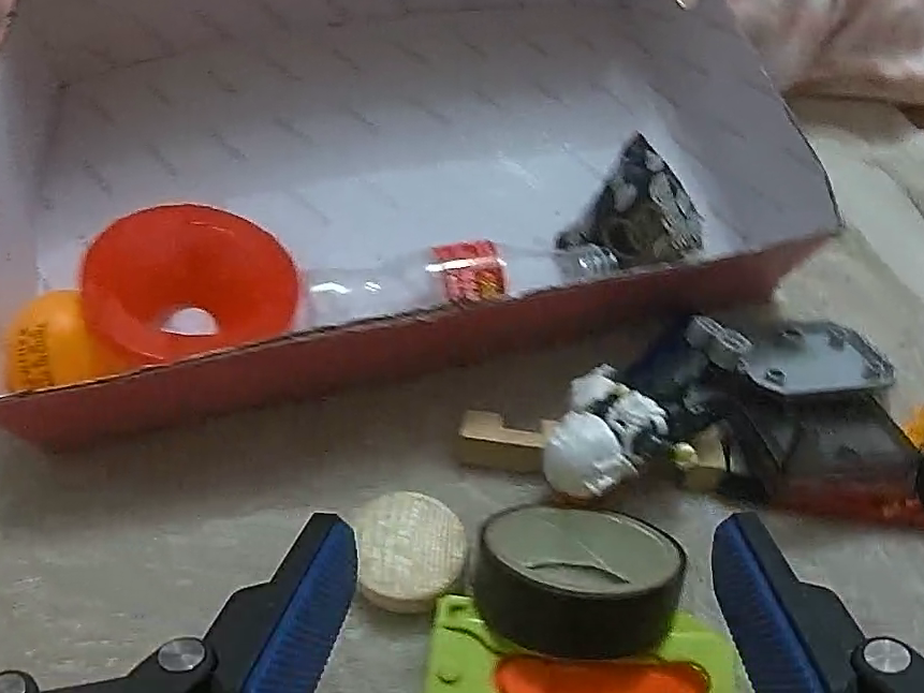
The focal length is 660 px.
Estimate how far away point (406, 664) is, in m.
0.146
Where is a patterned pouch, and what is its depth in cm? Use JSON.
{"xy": [635, 210], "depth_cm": 20.9}
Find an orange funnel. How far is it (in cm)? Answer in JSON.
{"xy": [191, 285], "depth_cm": 19.5}
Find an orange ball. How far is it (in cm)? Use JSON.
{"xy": [41, 343], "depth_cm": 14.6}
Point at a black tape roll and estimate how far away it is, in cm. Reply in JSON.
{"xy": [581, 579], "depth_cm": 13.1}
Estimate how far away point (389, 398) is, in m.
0.199
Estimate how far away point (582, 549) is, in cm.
14.4
